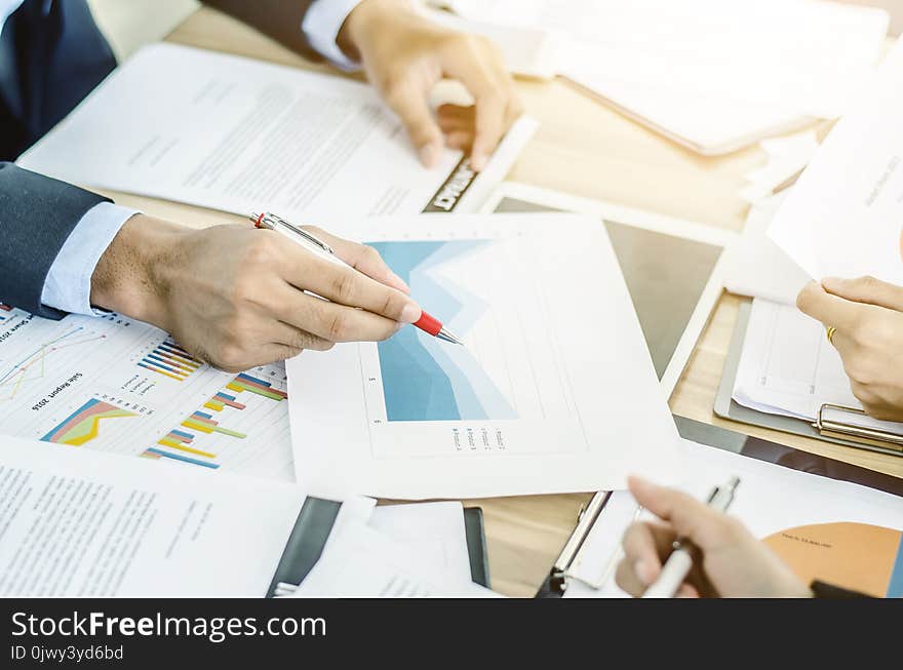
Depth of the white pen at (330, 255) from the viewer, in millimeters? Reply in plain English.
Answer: Estimated at 760 millimetres.
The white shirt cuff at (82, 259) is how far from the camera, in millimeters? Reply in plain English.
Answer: 797 millimetres from the camera.
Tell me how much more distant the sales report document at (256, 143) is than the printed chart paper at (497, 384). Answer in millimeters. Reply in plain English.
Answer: About 184 millimetres.
